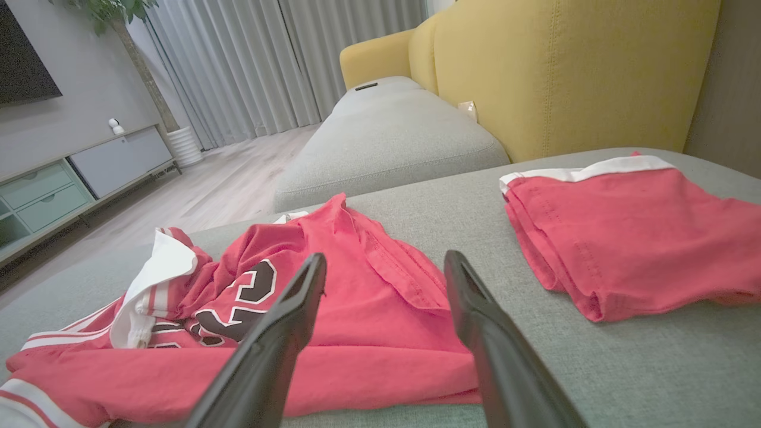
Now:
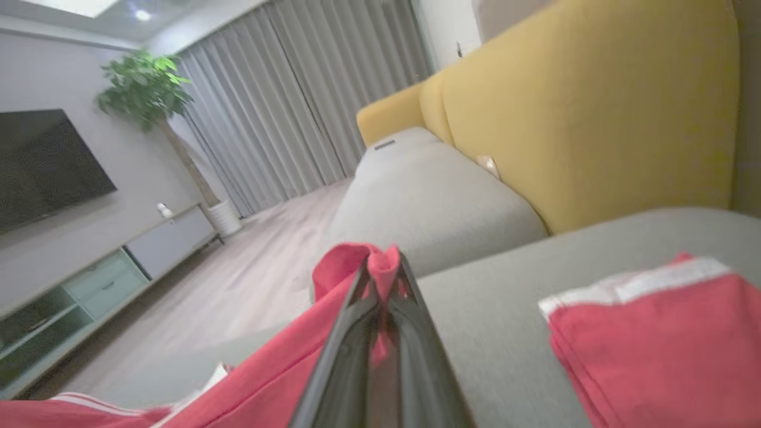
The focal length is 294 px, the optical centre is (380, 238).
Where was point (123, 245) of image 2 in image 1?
[67, 156]
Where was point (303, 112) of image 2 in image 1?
[282, 41]
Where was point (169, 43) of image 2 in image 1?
out of view
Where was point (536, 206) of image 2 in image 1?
[507, 147]
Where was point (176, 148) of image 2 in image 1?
[134, 59]
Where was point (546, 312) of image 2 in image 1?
[505, 183]
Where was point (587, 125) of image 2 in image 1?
[569, 58]
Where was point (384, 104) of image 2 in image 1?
[371, 45]
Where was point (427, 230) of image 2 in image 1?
[400, 155]
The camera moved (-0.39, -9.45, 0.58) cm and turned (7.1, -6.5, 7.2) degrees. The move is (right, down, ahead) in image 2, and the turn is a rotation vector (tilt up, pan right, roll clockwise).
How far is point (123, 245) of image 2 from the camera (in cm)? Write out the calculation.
In image 1: (67, 156)
Lens distortion: too large to triangulate
Estimated depth ≈ 204.5 cm
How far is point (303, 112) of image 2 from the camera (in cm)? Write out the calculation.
In image 1: (282, 41)
Lens distortion: small
Without the rotation = (282, 41) rotated by (-7.1, 6.5, -7.2) degrees = (304, 105)
Disparity in y = 105 - 112 = -7 px, too small to triangulate
Estimated depth ≈ 350.8 cm
